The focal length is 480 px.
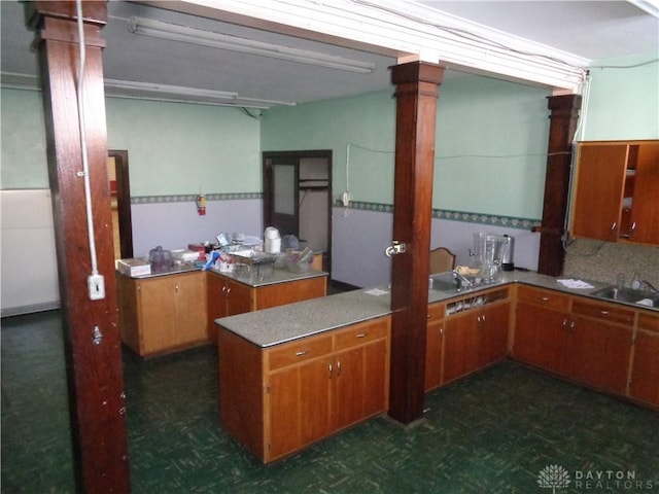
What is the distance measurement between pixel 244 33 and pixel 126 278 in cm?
250

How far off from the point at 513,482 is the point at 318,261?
3.34 meters

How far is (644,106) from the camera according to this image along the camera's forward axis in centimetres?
397

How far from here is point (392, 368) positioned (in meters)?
3.47

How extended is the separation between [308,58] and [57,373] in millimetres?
3484

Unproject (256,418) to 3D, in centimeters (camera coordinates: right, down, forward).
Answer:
(-44, 104, 295)

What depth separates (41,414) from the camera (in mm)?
3619

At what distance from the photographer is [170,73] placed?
4.86 meters

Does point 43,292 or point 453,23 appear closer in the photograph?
point 453,23

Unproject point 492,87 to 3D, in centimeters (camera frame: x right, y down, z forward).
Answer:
(165, -161, 491)

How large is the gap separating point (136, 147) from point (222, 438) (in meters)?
4.80

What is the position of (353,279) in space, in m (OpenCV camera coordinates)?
(0.34, 0.45, 6.78)

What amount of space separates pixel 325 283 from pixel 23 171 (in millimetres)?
4103

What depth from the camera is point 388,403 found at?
11.6 feet

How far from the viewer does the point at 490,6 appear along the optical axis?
9.16 ft

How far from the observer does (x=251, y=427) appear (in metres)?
3.02

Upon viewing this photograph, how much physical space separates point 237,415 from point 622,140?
3599 millimetres

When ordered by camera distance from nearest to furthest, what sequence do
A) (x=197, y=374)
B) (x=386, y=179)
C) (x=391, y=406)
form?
(x=391, y=406)
(x=197, y=374)
(x=386, y=179)

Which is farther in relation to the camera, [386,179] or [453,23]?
[386,179]

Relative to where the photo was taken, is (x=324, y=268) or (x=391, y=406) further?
(x=324, y=268)

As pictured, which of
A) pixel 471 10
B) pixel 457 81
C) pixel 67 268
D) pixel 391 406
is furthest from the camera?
pixel 457 81

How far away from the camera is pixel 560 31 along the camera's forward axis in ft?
10.9

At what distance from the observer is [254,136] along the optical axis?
7.95 m
